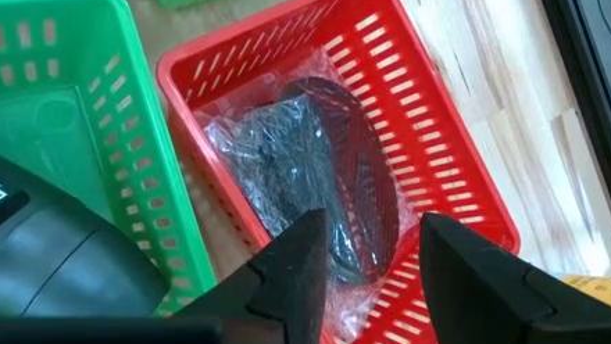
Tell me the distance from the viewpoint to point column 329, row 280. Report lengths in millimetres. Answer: Estimated at 186mm.
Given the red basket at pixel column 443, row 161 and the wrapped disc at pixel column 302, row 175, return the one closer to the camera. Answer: Closer: the wrapped disc
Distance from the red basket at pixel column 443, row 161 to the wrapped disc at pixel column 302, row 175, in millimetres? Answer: Around 79mm.
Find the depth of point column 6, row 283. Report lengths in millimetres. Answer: 131mm, roughly.
